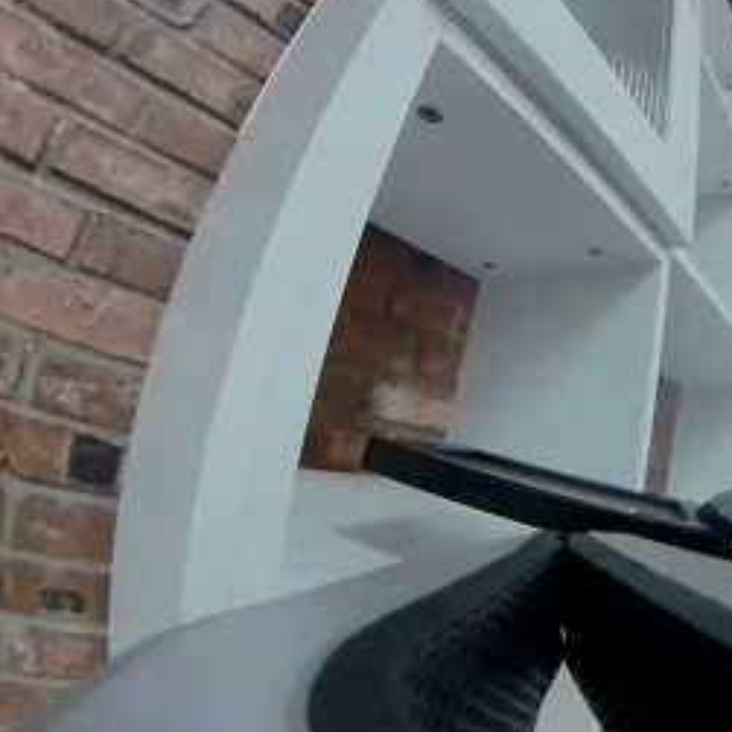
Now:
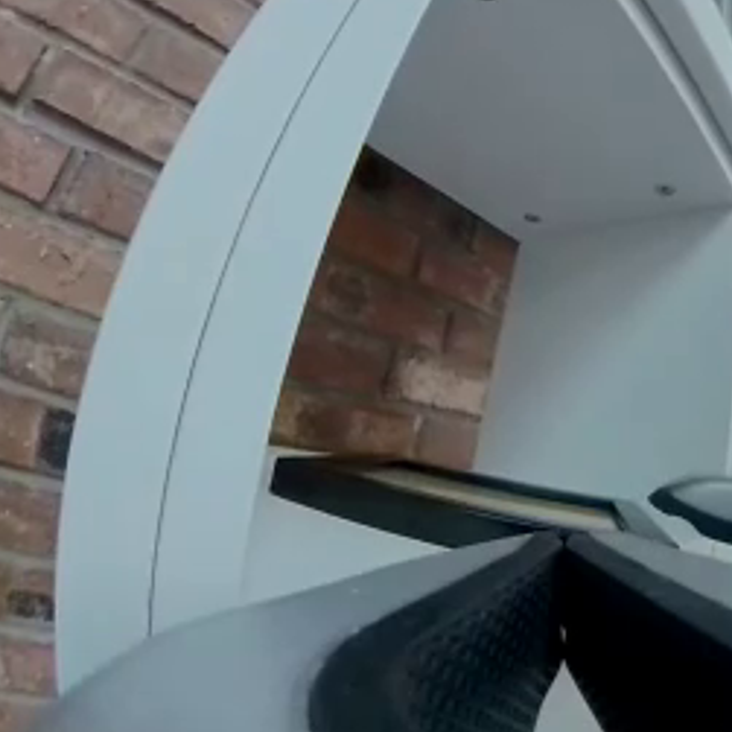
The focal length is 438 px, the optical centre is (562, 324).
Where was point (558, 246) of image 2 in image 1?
[510, 290]
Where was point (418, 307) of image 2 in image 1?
[391, 337]
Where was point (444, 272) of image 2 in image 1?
[415, 306]
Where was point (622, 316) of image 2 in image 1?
[561, 355]
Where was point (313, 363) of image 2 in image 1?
hidden
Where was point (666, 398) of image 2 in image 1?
[592, 426]
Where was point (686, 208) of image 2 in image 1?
[615, 265]
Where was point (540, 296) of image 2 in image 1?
[496, 332]
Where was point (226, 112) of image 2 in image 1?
[262, 314]
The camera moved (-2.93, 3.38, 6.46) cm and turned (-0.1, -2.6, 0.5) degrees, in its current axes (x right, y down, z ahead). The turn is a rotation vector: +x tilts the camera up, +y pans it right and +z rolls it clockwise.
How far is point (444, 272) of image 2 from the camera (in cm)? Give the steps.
In image 1: (415, 306)
Lens distortion: small
With the camera's turn undone = (415, 306) rotated by (0.1, 2.6, -0.5) degrees = (437, 307)
Shift in y = 307 - 272 = 35 px
Pixels from centre = 307 - 324 = -17 px
Depth = (focal length * move down - pixels from centre * move ahead) / shift = (438 * 3.38 - (-17) * 6.46) / 35 = (1480.44 - (-109.82)) / 35 = 1590.26 / 35 = 45.4 cm
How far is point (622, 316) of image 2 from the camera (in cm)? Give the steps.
In image 1: (561, 355)
Lens distortion: small
With the camera's turn undone = (561, 355) rotated by (0.1, 2.6, -0.5) degrees = (581, 354)
Shift in x = 581 - 622 = -41 px
Pixels from centre = 581 - 562 = 19 px
Depth = (focal length * move right - pixels from centre * move ahead) / shift = (438 * (-2.93) - 19 * 6.46) / (-41) = (-1283.34 - 122.74) / (-41) = -1406.08 / (-41) = 34.3 cm
